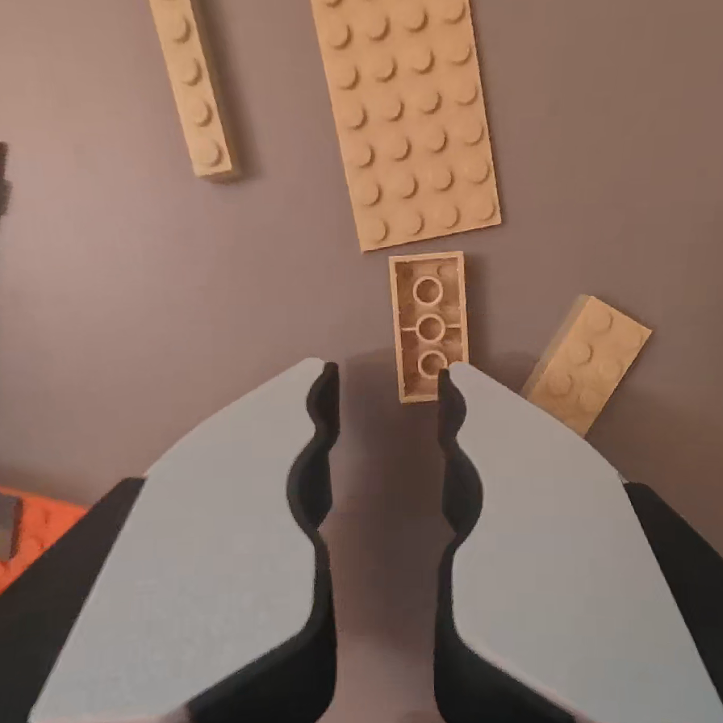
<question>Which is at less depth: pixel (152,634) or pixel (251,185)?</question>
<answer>Pixel (152,634)</answer>
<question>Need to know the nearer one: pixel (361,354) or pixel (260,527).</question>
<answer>Pixel (260,527)</answer>
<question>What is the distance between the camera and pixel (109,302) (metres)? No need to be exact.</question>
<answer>About 0.16 m</answer>
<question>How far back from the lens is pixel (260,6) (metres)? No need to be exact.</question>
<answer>About 0.15 m</answer>
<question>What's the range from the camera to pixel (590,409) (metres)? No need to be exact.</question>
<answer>About 0.14 m</answer>
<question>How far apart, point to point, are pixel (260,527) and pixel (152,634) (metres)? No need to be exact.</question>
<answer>About 0.02 m</answer>
